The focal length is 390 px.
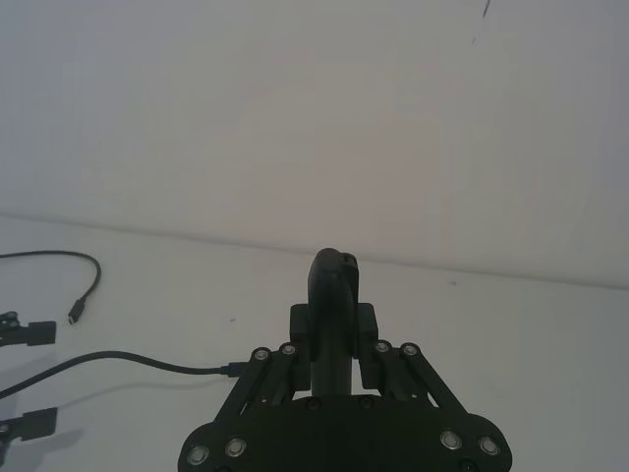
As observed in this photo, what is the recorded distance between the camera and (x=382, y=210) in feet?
1.726

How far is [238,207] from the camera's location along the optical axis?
557mm

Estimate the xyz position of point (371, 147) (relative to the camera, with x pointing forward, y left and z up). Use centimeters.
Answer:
(48.3, -7.3, 11.0)

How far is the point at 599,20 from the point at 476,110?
0.438ft

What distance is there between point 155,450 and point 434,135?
428 millimetres

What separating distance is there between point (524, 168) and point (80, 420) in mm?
533

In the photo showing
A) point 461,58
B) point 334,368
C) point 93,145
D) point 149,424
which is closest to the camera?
point 334,368

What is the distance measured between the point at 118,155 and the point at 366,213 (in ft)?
1.166

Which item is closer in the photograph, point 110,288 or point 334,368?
point 334,368

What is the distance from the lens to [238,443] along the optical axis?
100 millimetres

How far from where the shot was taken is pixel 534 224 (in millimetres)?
503

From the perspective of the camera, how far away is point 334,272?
0.497ft

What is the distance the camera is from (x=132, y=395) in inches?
13.50

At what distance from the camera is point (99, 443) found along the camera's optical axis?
0.307 m

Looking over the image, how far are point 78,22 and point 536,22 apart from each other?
510 mm

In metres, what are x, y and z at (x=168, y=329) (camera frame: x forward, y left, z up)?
(0.413, 0.154, -0.100)

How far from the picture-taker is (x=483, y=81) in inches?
16.72

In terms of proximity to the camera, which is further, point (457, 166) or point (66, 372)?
point (457, 166)

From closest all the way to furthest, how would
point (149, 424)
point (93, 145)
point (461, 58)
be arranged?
point (149, 424)
point (461, 58)
point (93, 145)

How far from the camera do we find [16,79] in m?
0.502

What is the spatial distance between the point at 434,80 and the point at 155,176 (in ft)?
1.278

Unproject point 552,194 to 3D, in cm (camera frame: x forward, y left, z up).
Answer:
(47.9, -29.9, 5.3)

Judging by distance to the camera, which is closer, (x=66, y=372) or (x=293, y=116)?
(x=66, y=372)
